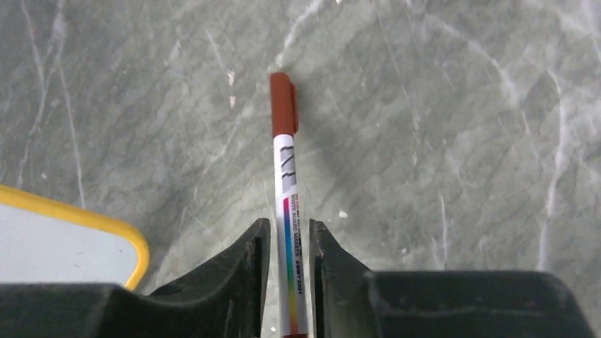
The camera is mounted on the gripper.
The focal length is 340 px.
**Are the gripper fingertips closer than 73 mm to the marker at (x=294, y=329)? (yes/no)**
Yes.

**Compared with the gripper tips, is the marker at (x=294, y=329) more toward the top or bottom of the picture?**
Bottom.

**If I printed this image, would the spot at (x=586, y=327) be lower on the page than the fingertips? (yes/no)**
Yes.

